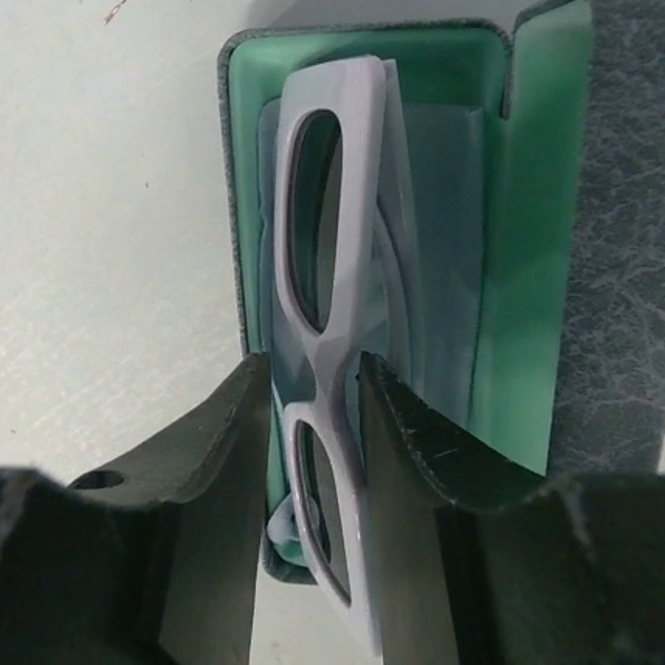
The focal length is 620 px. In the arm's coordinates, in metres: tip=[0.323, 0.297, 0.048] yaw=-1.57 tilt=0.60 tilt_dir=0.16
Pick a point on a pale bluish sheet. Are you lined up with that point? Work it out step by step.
Pale bluish sheet: pixel (436, 216)
Going straight down, the gripper lands at: (318, 359)
Error right in the image ≈ 0.027 m
Error up in the image ≈ 0.033 m
Image right, in the arm's axes = (cos(yaw), sin(yaw)) = (cos(-1.57), sin(-1.57)) = (0.001, -1.000)
Image up, in the arm's axes = (-sin(yaw), cos(yaw)) = (1.000, 0.001)
Move = error right * image right + error up * image up = 0.027 * (0.001, -1.000) + 0.033 * (1.000, 0.001) = (0.033, -0.027) m
New position = tip + move = (0.323, 0.297) + (0.033, -0.027) = (0.356, 0.270) m
Length of the move = sqrt(0.033^2 + (-0.027)^2) = 0.043 m
Lined up (within 0.02 m)? 0.043 >= 0.02, so no
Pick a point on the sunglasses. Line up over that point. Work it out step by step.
Sunglasses: pixel (320, 223)
Going straight down, the gripper lands at: (318, 359)
Error right in the image ≈ -0.001 m
Error up in the image ≈ 0.032 m
Image right, in the arm's axes = (cos(yaw), sin(yaw)) = (cos(-1.57), sin(-1.57)) = (0.001, -1.000)
Image up, in the arm's axes = (-sin(yaw), cos(yaw)) = (1.000, 0.001)
Move = error right * image right + error up * image up = -0.001 * (0.001, -1.000) + 0.032 * (1.000, 0.001) = (0.032, 0.001) m
New position = tip + move = (0.323, 0.297) + (0.032, 0.001) = (0.355, 0.298) m
Length of the move = sqrt(0.032^2 + 0.001^2) = 0.032 m
Lined up before the move (within 0.02 m)? 0.032 >= 0.02, so no
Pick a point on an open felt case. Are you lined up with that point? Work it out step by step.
Open felt case: pixel (637, 231)
Going straight down, the gripper lands at: (318, 359)
Error right in the image ≈ 0.048 m
Error up in the image ≈ 0.044 m
Image right, in the arm's axes = (cos(yaw), sin(yaw)) = (cos(-1.57), sin(-1.57)) = (0.001, -1.000)
Image up, in the arm's axes = (-sin(yaw), cos(yaw)) = (1.000, 0.001)
Move = error right * image right + error up * image up = 0.048 * (0.001, -1.000) + 0.044 * (1.000, 0.001) = (0.044, -0.048) m
New position = tip + move = (0.323, 0.297) + (0.044, -0.048) = (0.367, 0.249) m
Length of the move = sqrt(0.044^2 + (-0.048)^2) = 0.065 m
Lined up (within 0.02 m)? 0.065 >= 0.02, so no
